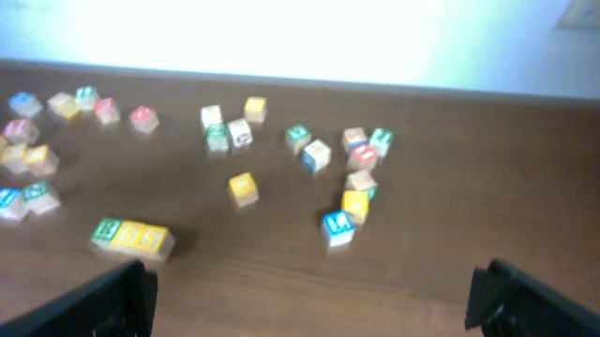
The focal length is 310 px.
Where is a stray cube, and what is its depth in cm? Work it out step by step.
Position in the image: (23, 103)
Edge pixels: (17, 113), (33, 96)
Apparent size = √((33 - 17)² + (113 - 96)²) = 23 px
Real size ≈ 4.4 cm
Distance from the camera = focal length · real size / apparent size = 310 · 4.4 / 23 = 59.3 cm
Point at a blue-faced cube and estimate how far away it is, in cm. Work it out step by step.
Position in the image: (338, 228)
Edge pixels: (331, 213), (345, 244)
Apparent size = √((345 - 331)² + (244 - 213)²) = 34 px
Real size ≈ 4.4 cm
Distance from the camera = focal length · real size / apparent size = 310 · 4.4 / 34 = 40.1 cm
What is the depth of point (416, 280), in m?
0.361
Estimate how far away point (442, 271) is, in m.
0.368
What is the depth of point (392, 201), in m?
0.435
